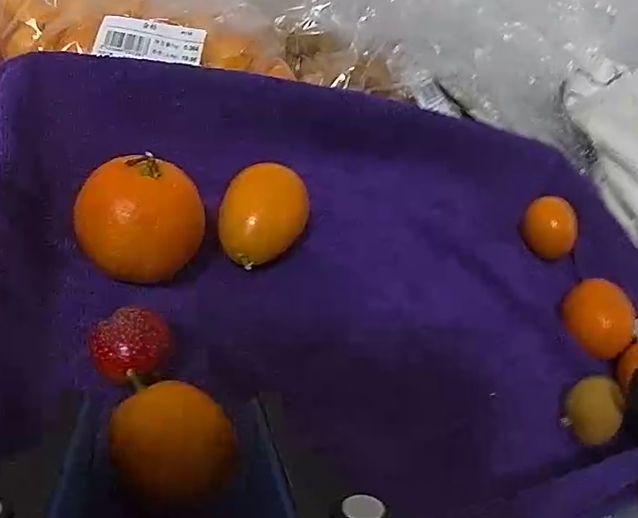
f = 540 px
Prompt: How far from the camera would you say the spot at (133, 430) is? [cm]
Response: ~11.0 cm

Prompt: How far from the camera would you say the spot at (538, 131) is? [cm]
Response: ~42.0 cm

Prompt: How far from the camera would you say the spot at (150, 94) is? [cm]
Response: ~21.8 cm

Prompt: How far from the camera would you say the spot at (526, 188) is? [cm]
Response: ~32.1 cm

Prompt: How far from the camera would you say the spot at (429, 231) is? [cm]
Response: ~26.2 cm

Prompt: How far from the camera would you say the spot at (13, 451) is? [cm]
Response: ~10.1 cm

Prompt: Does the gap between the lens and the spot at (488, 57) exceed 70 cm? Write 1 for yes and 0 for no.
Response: 0

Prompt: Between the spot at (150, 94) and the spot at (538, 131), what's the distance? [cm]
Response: ~33.0 cm

